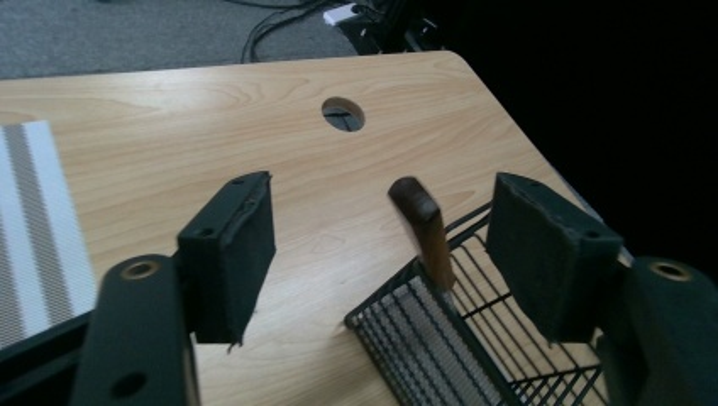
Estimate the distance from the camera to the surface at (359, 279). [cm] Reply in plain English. The surface at (359, 279) sits about 30.0 centimetres away.
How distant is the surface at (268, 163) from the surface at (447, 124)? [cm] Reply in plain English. About 23.3 centimetres, straight-line.
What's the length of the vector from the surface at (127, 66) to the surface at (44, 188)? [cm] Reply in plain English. Best guess: 109.0 centimetres.
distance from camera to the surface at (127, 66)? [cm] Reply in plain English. Close to 112.9 centimetres.
